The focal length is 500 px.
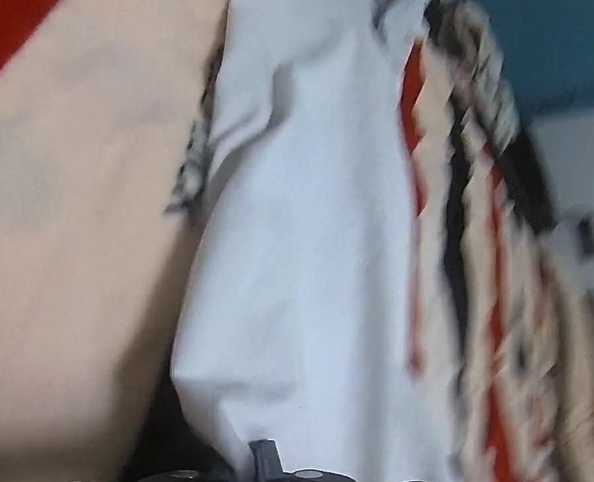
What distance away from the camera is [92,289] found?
0.507 feet

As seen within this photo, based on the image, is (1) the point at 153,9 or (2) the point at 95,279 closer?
(2) the point at 95,279

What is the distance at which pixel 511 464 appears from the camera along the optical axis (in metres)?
0.685

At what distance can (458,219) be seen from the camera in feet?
2.280

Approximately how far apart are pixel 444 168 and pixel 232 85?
1.634 ft

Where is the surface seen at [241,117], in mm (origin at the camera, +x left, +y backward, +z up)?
(25, -227, 58)

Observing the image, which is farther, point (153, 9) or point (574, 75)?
point (574, 75)

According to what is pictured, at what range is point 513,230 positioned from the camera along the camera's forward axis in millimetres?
1054

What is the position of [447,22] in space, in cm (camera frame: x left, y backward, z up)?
(-46.6, -138.3, 68.7)

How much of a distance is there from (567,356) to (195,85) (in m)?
1.273

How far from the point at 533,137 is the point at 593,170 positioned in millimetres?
347

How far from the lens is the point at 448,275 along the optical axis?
605 mm

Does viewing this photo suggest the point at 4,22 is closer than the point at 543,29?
Yes

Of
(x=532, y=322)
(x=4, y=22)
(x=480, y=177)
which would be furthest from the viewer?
(x=532, y=322)

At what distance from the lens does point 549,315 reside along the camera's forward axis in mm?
1217

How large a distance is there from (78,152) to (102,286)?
0.050m

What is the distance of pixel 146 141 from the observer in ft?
0.633

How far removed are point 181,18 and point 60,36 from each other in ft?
0.268

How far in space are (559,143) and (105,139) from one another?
2271 millimetres

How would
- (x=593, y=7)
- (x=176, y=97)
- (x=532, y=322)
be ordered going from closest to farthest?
1. (x=176, y=97)
2. (x=532, y=322)
3. (x=593, y=7)

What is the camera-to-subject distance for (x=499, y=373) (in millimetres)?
742

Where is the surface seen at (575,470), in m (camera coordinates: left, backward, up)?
(-0.710, -0.996, -0.523)

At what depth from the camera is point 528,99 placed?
6.739 feet
